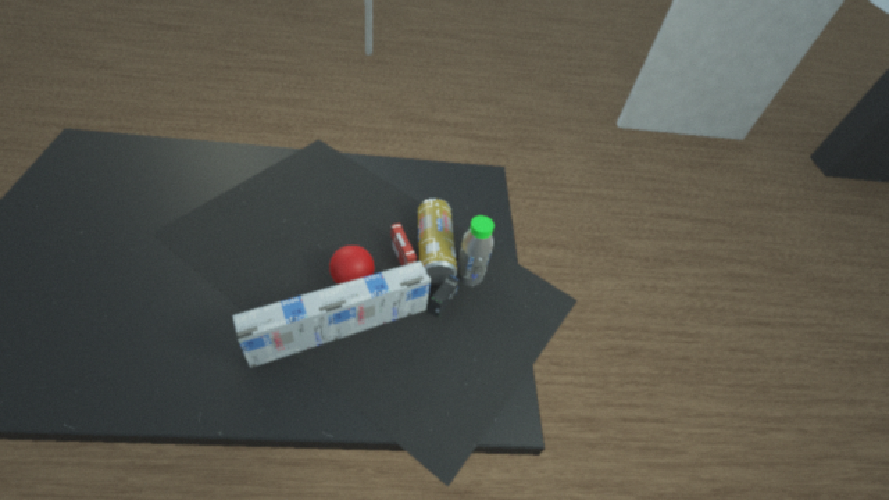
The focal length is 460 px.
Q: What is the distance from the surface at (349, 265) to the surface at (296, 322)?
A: 110 mm
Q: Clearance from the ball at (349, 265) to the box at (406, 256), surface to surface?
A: 46 mm
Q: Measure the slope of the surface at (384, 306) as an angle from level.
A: 90 deg
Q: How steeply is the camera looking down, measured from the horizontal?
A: 49 deg
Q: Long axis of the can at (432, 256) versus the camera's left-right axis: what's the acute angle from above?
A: 86 deg
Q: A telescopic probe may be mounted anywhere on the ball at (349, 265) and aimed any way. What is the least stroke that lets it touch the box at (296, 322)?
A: 21 mm
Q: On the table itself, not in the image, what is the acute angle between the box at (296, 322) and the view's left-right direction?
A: 25 deg
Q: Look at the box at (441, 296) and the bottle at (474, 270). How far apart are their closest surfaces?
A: 22 mm
